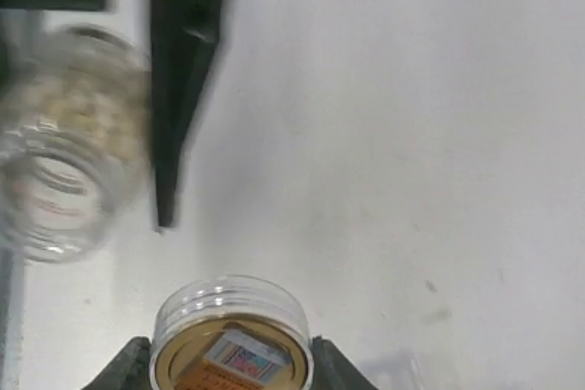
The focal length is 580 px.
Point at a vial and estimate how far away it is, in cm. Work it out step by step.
Location: (232, 362)
Opposite edges: (152, 349), (308, 349)
Apparent span = 308 − 152 = 156 px
Actual span ≈ 3.6 cm
Depth = focal length × actual span ÷ apparent span = 580 × 3.6 ÷ 156 = 13.4 cm
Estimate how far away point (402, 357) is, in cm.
29.7
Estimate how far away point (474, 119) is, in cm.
32.9
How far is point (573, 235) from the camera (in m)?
0.301
